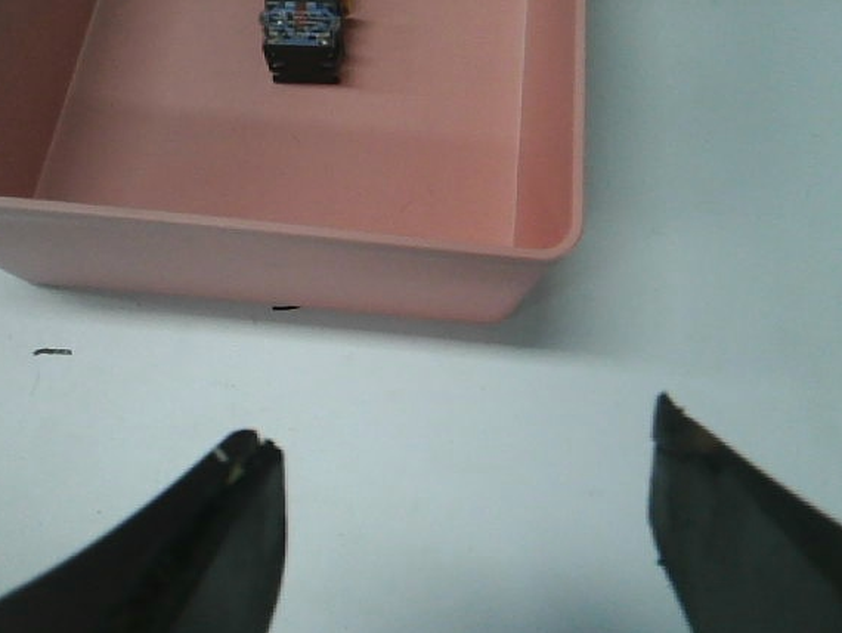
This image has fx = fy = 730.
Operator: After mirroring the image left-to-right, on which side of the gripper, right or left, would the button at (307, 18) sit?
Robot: right
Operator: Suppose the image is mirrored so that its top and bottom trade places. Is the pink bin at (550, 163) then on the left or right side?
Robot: right
